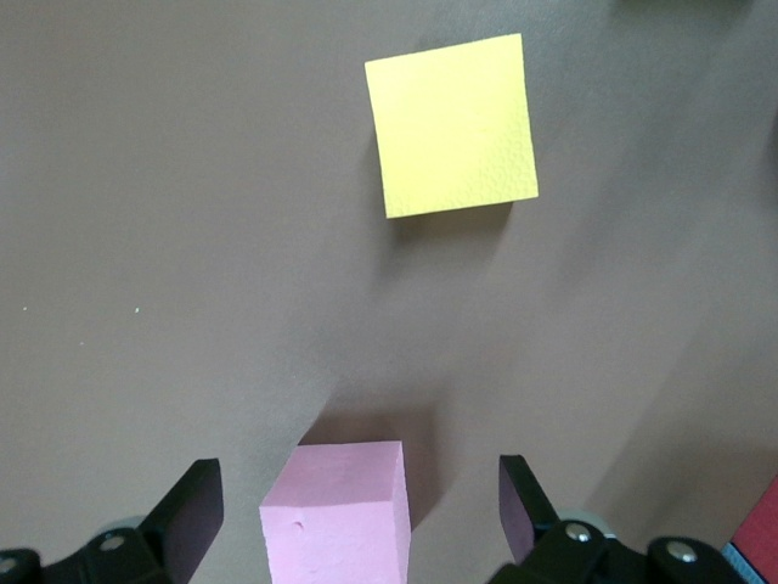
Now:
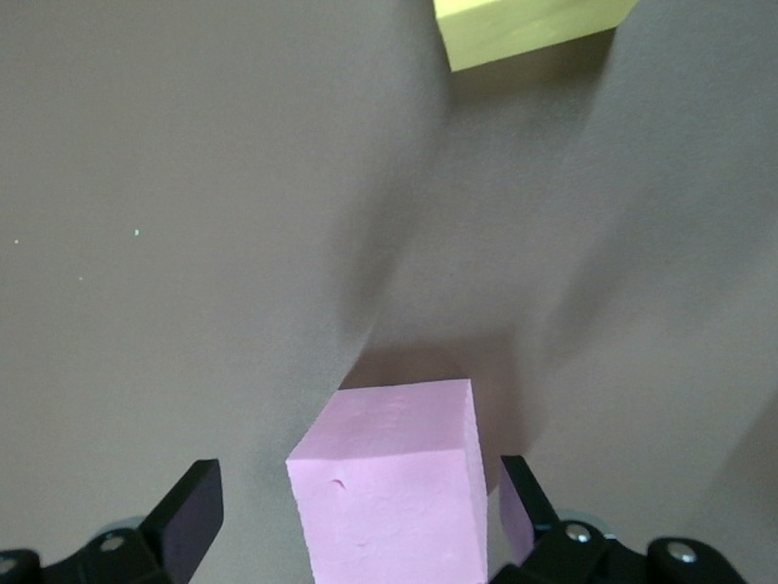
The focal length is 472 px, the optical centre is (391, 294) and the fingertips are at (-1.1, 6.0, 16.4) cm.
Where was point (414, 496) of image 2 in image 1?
[354, 535]
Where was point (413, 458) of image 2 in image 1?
[355, 506]
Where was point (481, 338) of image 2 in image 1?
[411, 410]
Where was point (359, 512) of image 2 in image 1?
[312, 547]
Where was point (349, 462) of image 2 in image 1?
[307, 509]
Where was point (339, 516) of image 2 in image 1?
[297, 550]
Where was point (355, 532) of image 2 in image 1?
[309, 562]
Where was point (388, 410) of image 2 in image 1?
[337, 466]
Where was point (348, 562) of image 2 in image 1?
out of view
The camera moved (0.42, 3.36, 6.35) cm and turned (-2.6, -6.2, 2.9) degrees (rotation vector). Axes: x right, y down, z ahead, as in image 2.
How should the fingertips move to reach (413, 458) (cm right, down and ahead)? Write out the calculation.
Same point in image 1: (355, 506)
Lens distortion: small, but the point shifts too little to triangulate reliably
Depth by eye ≈ 15.4 cm
Right of the camera = (x - centre x) · depth / focal length = (413 - 391) · 15.4 / 472 = 0.7 cm
Down from the camera = (y - centre y) · depth / focal length = (458 - 294) · 15.4 / 472 = 5.4 cm
Offset = (right, down, depth) - fingertips = (0.7, 5.4, 15.4) - (-1.1, 6.0, 16.4) = (1.8, -0.6, -1.0) cm
Between the fingers? yes
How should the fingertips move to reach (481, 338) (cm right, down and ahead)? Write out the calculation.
Same point in image 1: (411, 410)
Lens distortion: small
With the camera's turn undone = (411, 410) rotated by (2.6, 6.2, -2.9) degrees = (467, 386)
Parallax in y = 386 - 338 = 48 px
Pixels from centre = 386 - 294 = 92 px
Depth = (focal length · move down - pixels from centre · move ahead) / parallax = (472 · 3.36 - 92 · 6.35) / 48 = (1585.92 - 584.2) / 48 = 1001.72 / 48 = 20.9 cm
Right of the camera = (x - centre x) · depth / focal length = (481 - 391) · 20.9 / 472 = 4.0 cm
Down from the camera = (y - centre y) · depth / focal length = (338 - 294) · 20.9 / 472 = 1.9 cm
Offset = (right, down, depth) - fingertips = (4.0, 1.9, 20.9) - (-1.1, 6.0, 16.4) = (5.1, -4.1, 4.5) cm
Between the fingers? no
